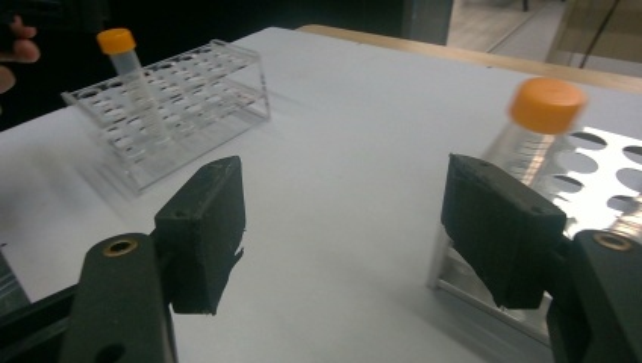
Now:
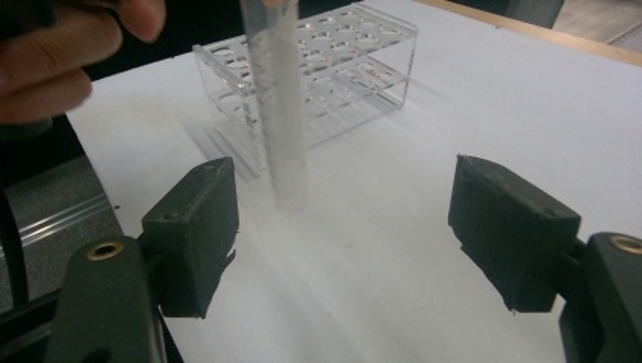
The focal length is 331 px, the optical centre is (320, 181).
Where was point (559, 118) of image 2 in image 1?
[394, 108]
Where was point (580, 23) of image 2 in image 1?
[473, 30]
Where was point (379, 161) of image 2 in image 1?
[245, 165]
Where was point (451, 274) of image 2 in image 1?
[291, 238]
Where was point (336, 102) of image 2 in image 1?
[204, 122]
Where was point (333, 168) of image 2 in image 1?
hidden
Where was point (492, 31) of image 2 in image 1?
[354, 47]
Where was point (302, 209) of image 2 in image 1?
hidden
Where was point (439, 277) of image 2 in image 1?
[282, 242]
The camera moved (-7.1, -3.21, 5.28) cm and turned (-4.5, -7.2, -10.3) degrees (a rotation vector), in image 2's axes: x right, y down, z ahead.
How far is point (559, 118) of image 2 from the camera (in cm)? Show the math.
In image 1: (394, 108)
Lens distortion: small
Corrected for the turn = (394, 108) rotated by (4.5, 7.2, 10.3) degrees = (456, 96)
Parallax in x = 456 − 559 = -103 px
Pixels from centre = 456 − 320 = 136 px
Depth = (focal length × move right − pixels from centre × move ahead) ÷ parallax = (331 × (-7.1) − 136 × 5.28) ÷ (-103) = (-2350.1 − 718.08) ÷ (-103) = -3068.18 ÷ (-103) = 29.8 cm
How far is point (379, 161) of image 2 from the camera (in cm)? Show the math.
In image 1: (245, 165)
Lens distortion: small
Corrected for the turn = (245, 165) rotated by (4.5, 7.2, 10.3) degrees = (293, 130)
Parallax in x = 293 − 379 = -86 px
Pixels from centre = 293 − 320 = -27 px
Depth = (focal length × move right − pixels from centre × move ahead) ÷ parallax = (331 × (-7.1) − (-27) × 5.28) ÷ (-86) = (-2350.1 − (-142.56)) ÷ (-86) = -2207.54 ÷ (-86) = 25.7 cm
